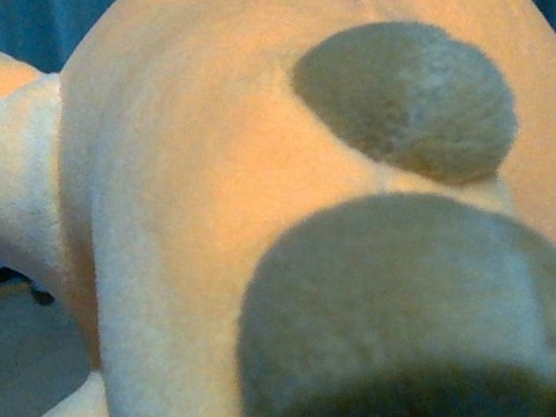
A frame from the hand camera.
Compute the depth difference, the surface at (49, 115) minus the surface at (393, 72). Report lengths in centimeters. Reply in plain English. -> 5 cm.
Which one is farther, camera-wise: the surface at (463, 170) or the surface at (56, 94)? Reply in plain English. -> The surface at (56, 94) is further.
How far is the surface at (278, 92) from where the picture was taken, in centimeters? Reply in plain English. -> The surface at (278, 92) sits about 7 cm away.
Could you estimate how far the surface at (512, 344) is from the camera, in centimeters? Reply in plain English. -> I'd say 5 cm.
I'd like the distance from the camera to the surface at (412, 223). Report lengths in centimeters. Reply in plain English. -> Depth: 6 cm.
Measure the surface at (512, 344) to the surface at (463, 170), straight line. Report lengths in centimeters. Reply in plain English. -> Looks like 2 cm.
